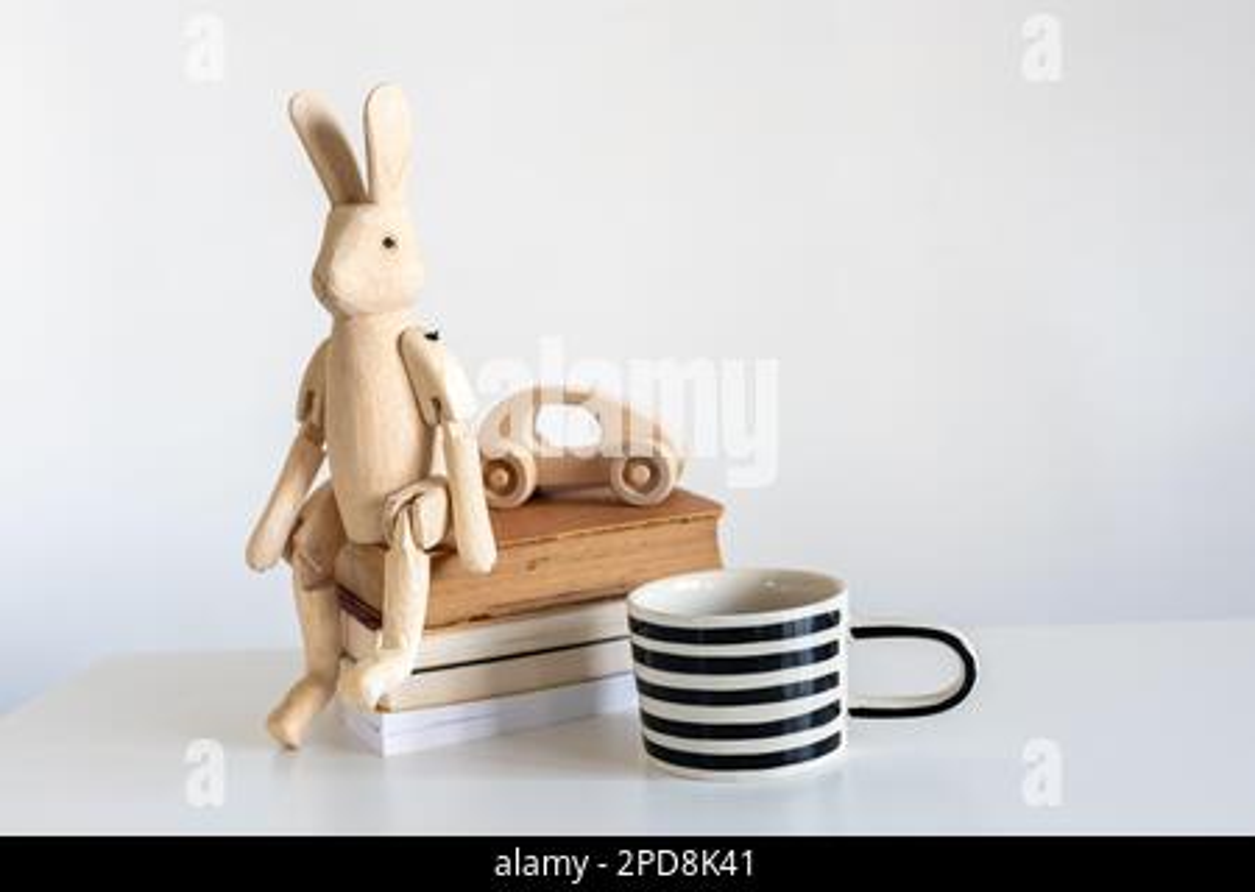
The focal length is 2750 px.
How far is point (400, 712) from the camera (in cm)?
106.5
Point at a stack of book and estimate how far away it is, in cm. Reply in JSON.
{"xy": [528, 617], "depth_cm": 108.6}
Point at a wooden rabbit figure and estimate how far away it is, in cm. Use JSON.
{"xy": [369, 422], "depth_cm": 105.2}
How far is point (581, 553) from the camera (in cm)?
109.1
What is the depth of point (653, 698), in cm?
102.7
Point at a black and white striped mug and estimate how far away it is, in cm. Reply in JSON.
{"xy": [759, 670], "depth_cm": 101.3}
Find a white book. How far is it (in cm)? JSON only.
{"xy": [489, 714], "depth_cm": 108.4}
